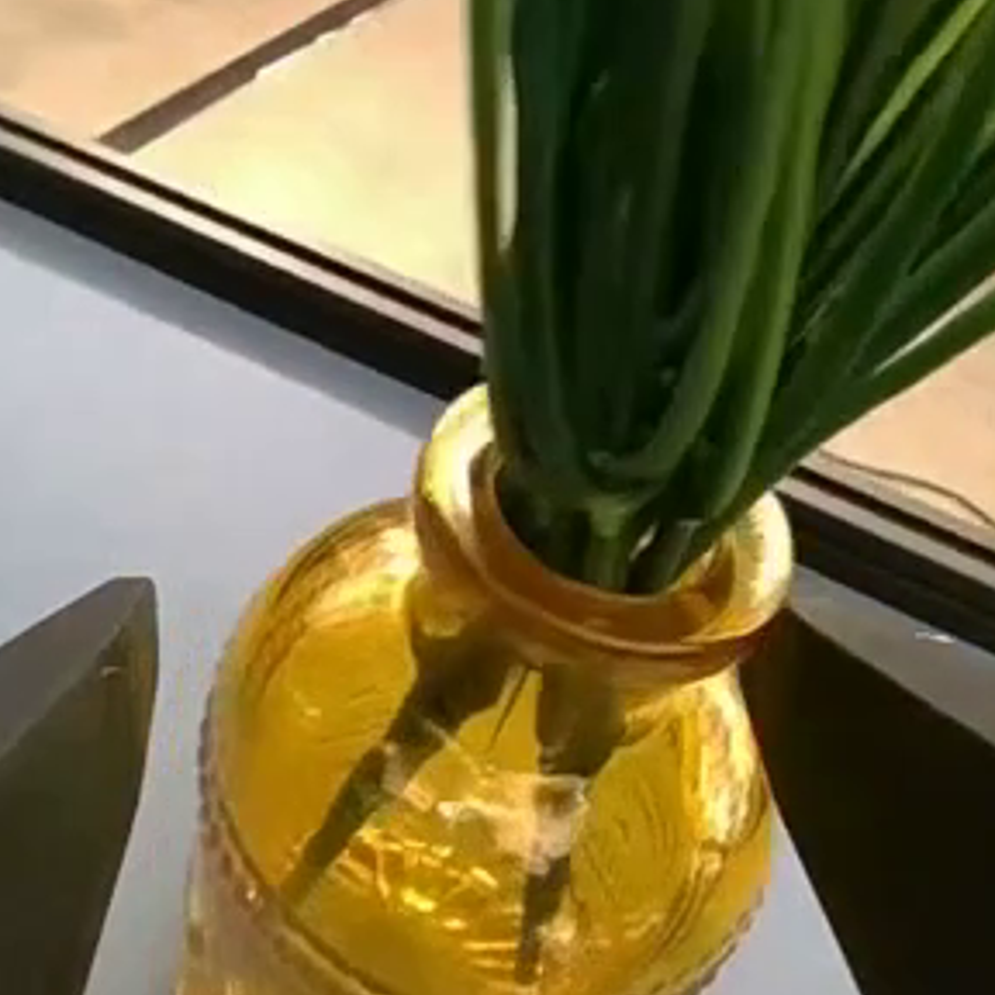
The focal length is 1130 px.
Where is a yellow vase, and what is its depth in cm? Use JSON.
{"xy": [488, 817], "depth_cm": 10.0}
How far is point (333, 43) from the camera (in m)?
2.313
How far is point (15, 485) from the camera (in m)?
0.250
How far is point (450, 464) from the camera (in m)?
0.093
